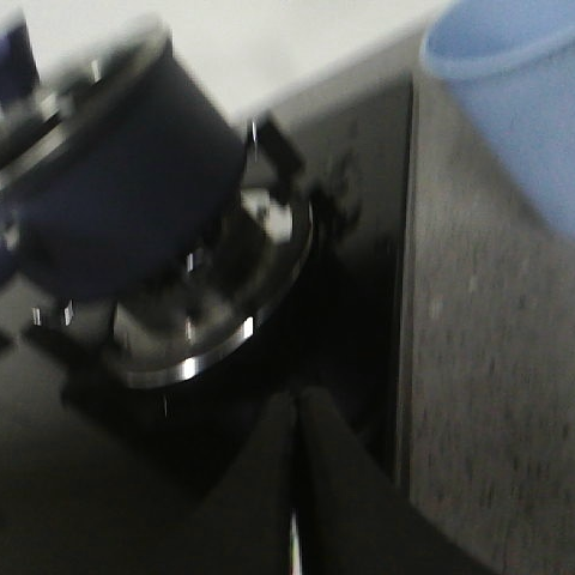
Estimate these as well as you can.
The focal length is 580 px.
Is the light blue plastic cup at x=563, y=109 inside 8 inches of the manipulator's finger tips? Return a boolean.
true
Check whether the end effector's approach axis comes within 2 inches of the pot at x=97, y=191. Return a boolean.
false
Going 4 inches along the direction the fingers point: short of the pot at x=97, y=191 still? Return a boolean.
true
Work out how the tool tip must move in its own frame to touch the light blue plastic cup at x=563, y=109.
3.5 inches to the right, 2.1 inches up, 4.2 inches forward
